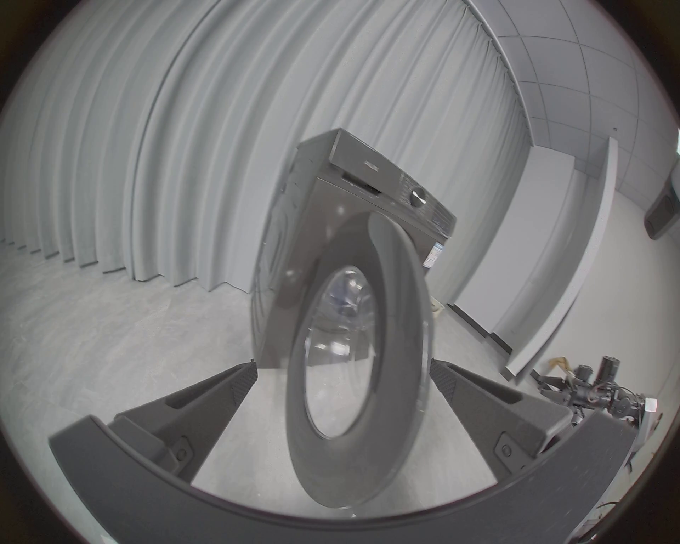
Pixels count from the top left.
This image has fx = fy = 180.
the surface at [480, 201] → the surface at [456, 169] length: 60.5 centimeters
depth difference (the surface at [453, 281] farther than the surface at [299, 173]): 158.1 centimeters
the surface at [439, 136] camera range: 97.7 centimeters
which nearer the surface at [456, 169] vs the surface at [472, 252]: the surface at [456, 169]
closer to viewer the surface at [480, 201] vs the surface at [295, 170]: the surface at [295, 170]
